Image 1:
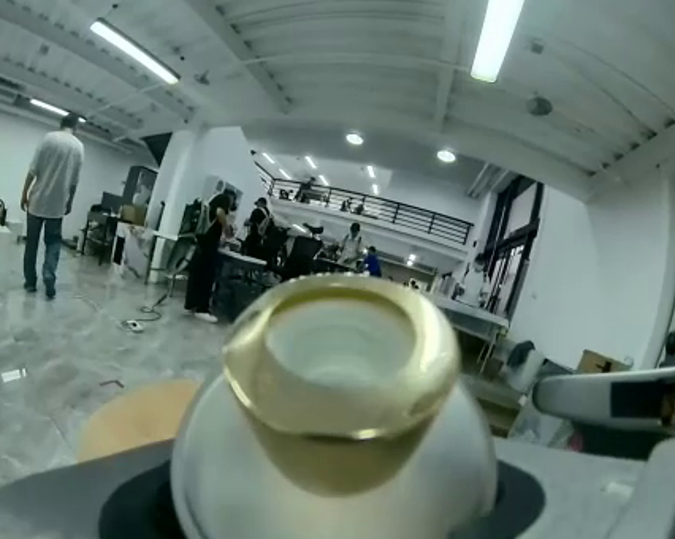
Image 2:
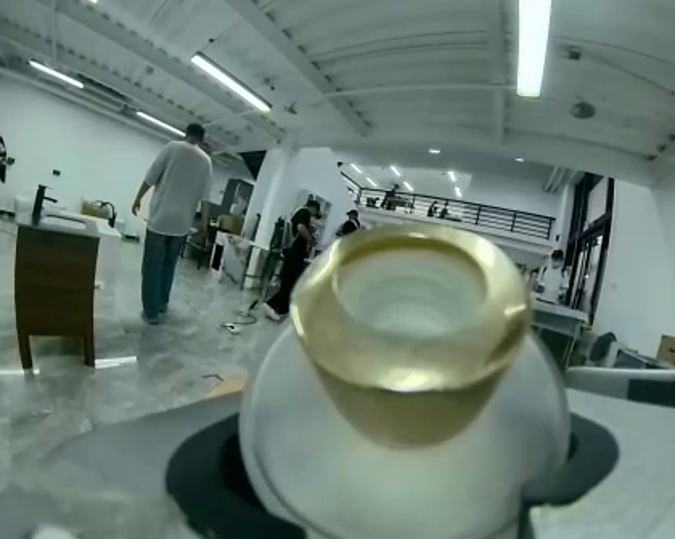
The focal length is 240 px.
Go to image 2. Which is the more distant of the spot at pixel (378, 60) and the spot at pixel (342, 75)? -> spot at pixel (342, 75)
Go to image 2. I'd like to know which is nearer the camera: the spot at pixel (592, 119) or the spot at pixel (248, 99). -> spot at pixel (592, 119)
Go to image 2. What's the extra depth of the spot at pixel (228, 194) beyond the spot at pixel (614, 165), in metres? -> 3.84
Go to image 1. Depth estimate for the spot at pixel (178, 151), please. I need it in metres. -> 3.38
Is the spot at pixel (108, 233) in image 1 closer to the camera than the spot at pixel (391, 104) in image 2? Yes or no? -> No
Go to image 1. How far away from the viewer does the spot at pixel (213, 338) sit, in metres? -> 1.94
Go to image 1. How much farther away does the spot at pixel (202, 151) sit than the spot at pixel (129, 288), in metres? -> 1.07
